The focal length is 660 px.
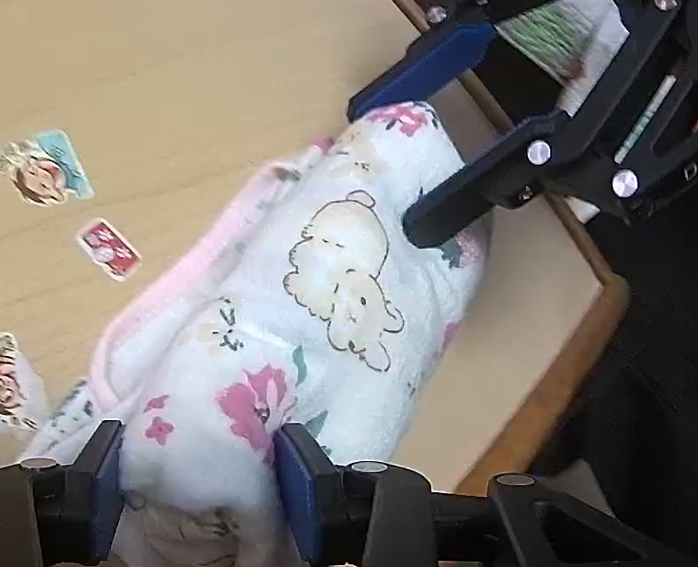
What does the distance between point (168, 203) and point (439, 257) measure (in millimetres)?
86

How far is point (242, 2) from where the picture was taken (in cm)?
26.9

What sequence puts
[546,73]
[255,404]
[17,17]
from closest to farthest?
[255,404] → [17,17] → [546,73]

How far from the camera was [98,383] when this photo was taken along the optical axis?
0.159 metres

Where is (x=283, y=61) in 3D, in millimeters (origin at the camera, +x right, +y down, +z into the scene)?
(-25, -91, 265)

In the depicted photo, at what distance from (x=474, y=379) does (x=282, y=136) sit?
116 mm

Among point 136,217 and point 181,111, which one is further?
point 181,111

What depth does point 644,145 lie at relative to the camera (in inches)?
6.04

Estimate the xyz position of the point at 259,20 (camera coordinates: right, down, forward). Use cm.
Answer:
(-3.5, -11.3, 26.9)

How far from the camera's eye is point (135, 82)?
0.714 ft

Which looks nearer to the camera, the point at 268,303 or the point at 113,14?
the point at 268,303

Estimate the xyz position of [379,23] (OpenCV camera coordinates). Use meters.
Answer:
(0.019, -0.129, 0.319)

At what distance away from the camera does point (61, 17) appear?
211 millimetres

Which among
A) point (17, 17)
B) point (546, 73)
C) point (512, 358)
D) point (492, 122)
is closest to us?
point (17, 17)

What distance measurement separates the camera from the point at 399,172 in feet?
0.663

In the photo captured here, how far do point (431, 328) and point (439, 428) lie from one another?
0.054 m

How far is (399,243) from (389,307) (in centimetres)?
2.2

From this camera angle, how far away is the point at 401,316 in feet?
0.600

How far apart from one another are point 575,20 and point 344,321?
0.786m

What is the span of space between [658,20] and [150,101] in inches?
6.49

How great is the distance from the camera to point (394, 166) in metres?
0.202

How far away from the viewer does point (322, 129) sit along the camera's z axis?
25.8 centimetres

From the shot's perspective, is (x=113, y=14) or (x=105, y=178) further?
(x=113, y=14)
